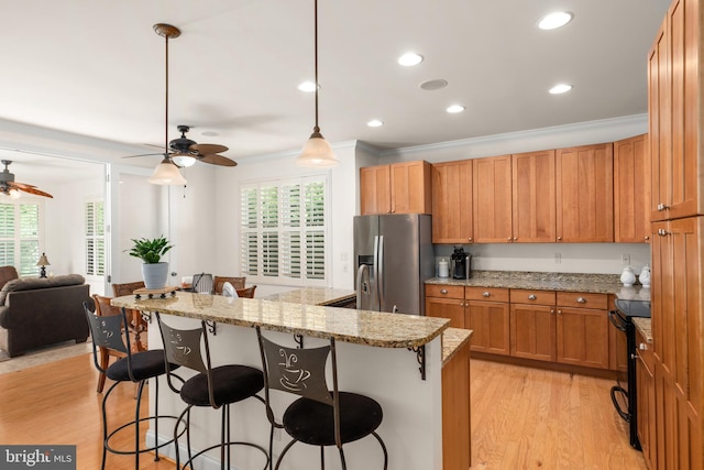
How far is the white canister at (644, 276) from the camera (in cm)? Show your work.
Edge pixels: (644, 265), (644, 288)
Physical size ≈ 22.3 cm
Size in the image = 288 - 265 = 23 px
Focal length ≈ 380 px
Depth = focal length × physical size / size in the image = 380 × 22.3 / 23 = 368.4 cm
